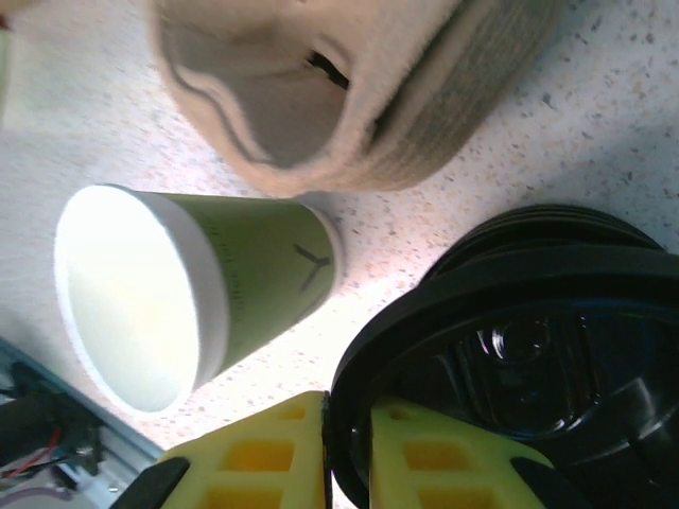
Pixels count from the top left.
If I drew a straight line from the coffee cup near <265, 276> to the black lid near <509, 371>, how long would it be? Give it in centimetres. Tell me briefly.
Looks like 9.9 cm.
If I drew a straight line from the surface at <465, 391> to the surface at <336, 122>, how long would it be? Give it in centimetres. Tell me briefly.
Looks like 8.8 cm.
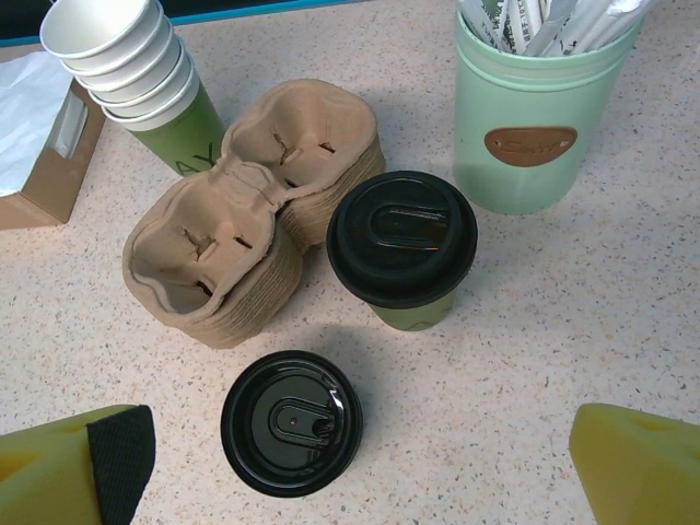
If I drew a straight line from the surface at <621, 154> to the loose black lid near <291, 421>, how long would it be? Give it in centimetres. Tell me briefly.
Looks like 35.1 cm.
If I drew a straight line from the straw cup near <531, 126> to the brown moulded-pulp cup tray near <252, 223>, how long would it be? Give it in centimetres. Tell me briefly.
Looks like 19.8 cm.
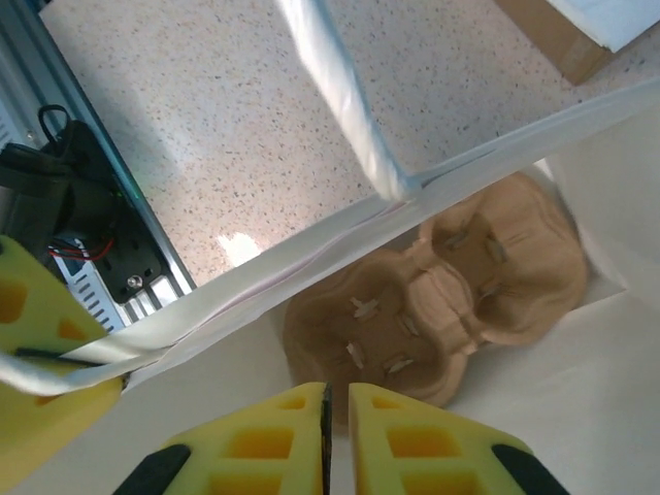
If I drew a straight line from the surface at <489, 73> to the surface at <70, 22>, how long would it be? Give it in centimetres. Tell me briefly.
Looks like 45.0 cm.
If I drew a straight line from the surface at <77, 260> to the surface at <39, 448>, how long would it be? Give it in centimetres. Tell me briefly.
Looks like 42.7 cm.
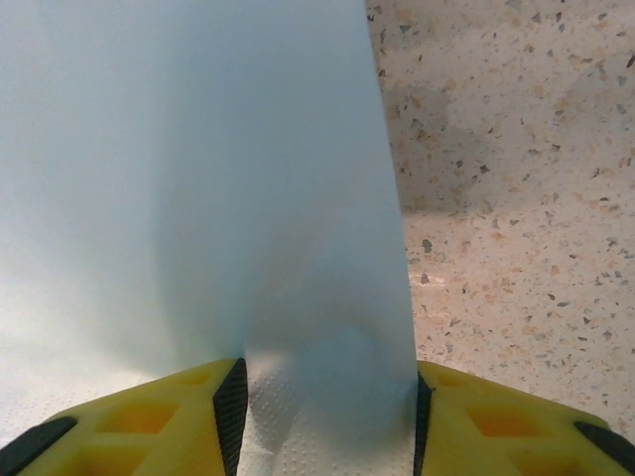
If I drew a straight line from the surface at <135, 283> to the white embossed napkin near <299, 298>, how long would it be? Give it in centimetres. Tell me briefly.
Looks like 6.7 cm.
If I drew a straight line from the surface at <98, 428> to the surface at <94, 312>, how long would it be? Give it in centimetres. Tell me briefly.
Looks like 10.1 cm.
